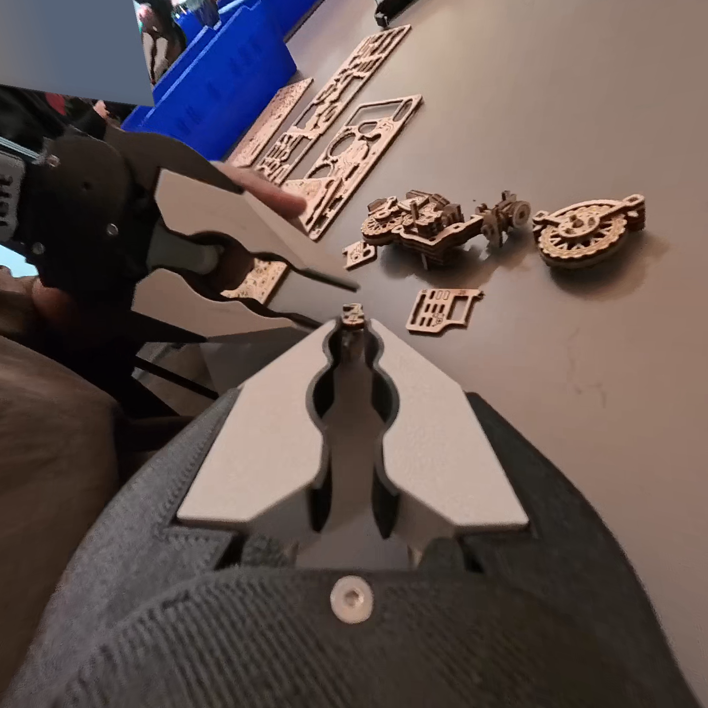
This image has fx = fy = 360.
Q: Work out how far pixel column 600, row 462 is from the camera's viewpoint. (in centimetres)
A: 13.2
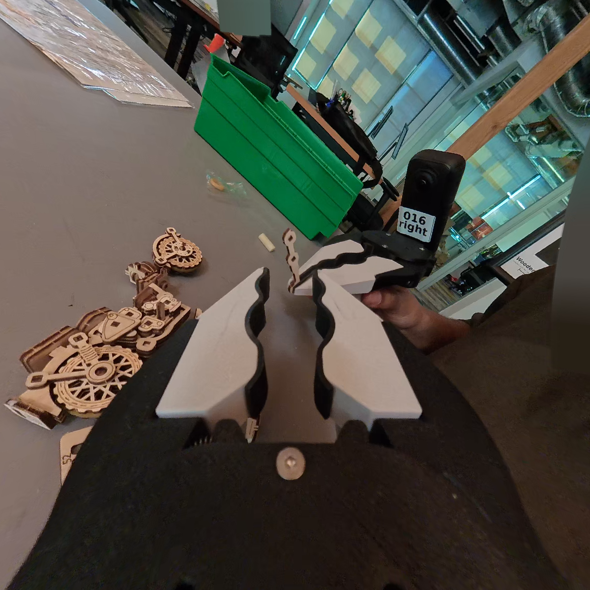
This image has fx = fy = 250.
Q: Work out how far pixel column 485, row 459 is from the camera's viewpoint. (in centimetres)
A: 5.5
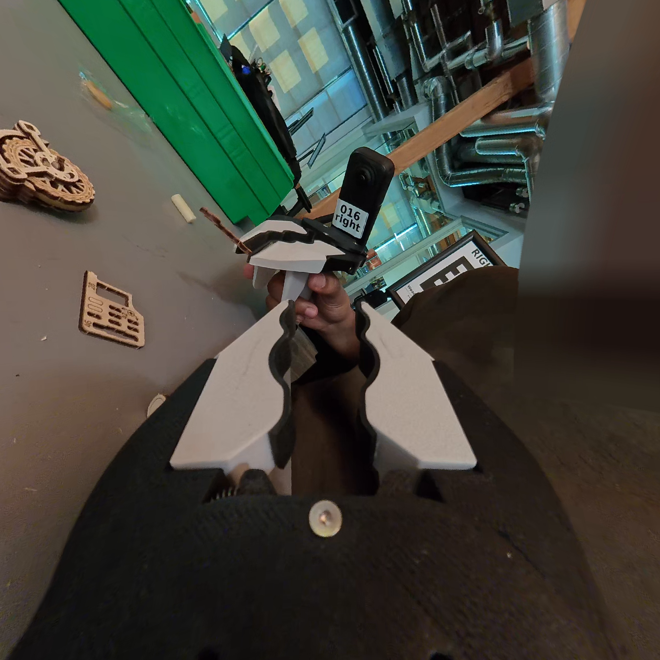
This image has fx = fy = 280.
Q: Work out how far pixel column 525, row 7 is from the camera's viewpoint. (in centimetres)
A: 181.4
